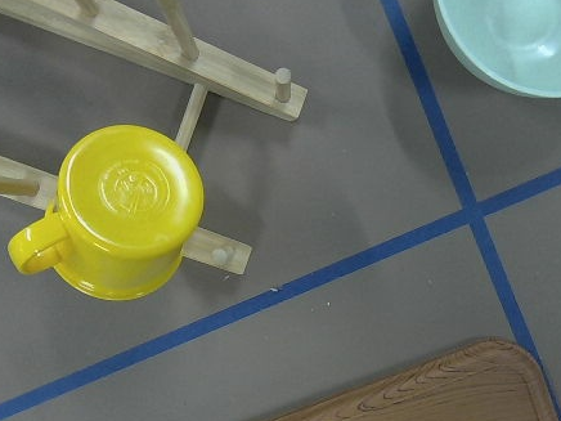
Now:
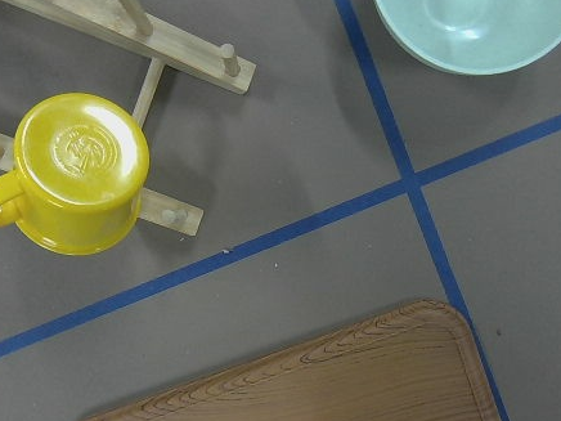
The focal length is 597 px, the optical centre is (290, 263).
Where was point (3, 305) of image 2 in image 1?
[33, 352]
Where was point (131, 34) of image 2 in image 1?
[175, 58]
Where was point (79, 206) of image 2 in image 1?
[129, 250]
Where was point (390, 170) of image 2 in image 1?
[451, 200]
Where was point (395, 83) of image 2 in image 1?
[455, 106]
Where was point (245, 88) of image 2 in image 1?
[296, 114]
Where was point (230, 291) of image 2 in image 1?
[279, 333]
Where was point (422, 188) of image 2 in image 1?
[485, 219]
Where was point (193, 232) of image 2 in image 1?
[241, 270]
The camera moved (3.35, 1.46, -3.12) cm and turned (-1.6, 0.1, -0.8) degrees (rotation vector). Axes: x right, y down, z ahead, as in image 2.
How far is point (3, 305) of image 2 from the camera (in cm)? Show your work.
In image 1: (33, 352)
Lens distortion: small
Without the rotation = (33, 352) rotated by (1.6, -0.1, 0.8) degrees = (32, 331)
Disparity in x = 32 - 3 = 29 px
Pixels from centre = 32 - 290 = -258 px
Depth = (focal length × move right - pixels from centre × move ahead) / disparity = (597 × 3.35 - (-258) × (-3.12)) / 29 = (1999.95 - 804.96) / 29 = 1194.99 / 29 = 41.2 cm
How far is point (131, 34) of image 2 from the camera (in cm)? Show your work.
In image 1: (175, 58)
Lens distortion: small
Without the rotation = (175, 58) rotated by (1.6, -0.1, 0.8) degrees = (176, 37)
Disparity in x = 176 - 131 = 45 px
Pixels from centre = 176 - 290 = -114 px
Depth = (focal length × move right - pixels from centre × move ahead) / disparity = (597 × 3.35 - (-114) × (-3.12)) / 45 = (1999.95 - 355.68) / 45 = 1644.27 / 45 = 36.5 cm
